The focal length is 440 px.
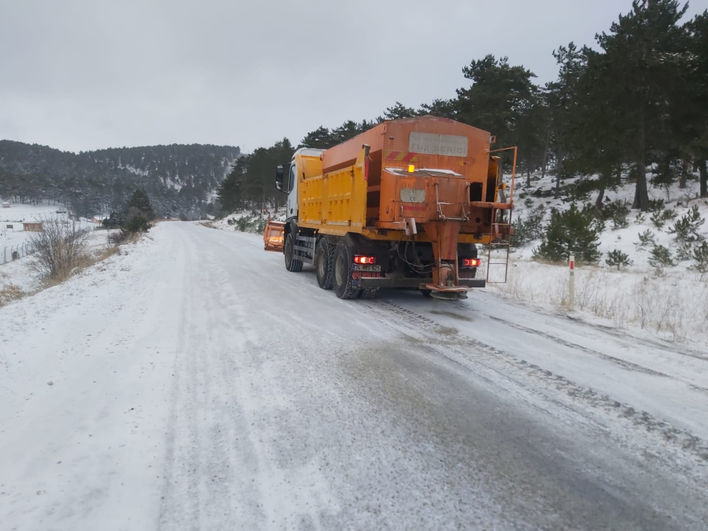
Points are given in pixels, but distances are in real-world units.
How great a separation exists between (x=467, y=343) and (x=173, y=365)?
3.61 metres

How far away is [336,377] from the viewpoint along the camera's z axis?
4520 mm

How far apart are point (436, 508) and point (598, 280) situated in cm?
909

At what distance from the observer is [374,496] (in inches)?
104

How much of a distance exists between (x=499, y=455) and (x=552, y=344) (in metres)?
3.10

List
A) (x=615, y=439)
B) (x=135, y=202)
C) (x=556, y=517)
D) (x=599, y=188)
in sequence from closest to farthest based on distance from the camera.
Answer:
(x=556, y=517)
(x=615, y=439)
(x=599, y=188)
(x=135, y=202)

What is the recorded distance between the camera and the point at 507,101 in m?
28.5

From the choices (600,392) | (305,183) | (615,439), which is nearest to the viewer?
(615,439)

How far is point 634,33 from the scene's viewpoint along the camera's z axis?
20.0 meters

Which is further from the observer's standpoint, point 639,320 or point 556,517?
point 639,320

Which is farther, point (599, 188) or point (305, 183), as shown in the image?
point (599, 188)

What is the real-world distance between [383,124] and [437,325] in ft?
11.9

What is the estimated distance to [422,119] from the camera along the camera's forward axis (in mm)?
7902

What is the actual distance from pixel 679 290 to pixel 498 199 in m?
3.88

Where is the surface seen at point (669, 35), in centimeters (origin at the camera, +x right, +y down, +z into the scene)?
(1505, -1096, 2098)

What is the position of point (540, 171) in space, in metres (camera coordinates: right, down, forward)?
(27.42, -13.79, 64.56)

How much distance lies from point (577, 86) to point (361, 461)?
85.2 feet

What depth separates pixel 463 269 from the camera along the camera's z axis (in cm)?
841

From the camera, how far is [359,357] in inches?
205

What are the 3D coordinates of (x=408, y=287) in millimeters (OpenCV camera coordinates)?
(1050, 421, 8453)

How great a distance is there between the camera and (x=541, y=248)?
14.5m

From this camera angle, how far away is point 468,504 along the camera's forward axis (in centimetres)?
258
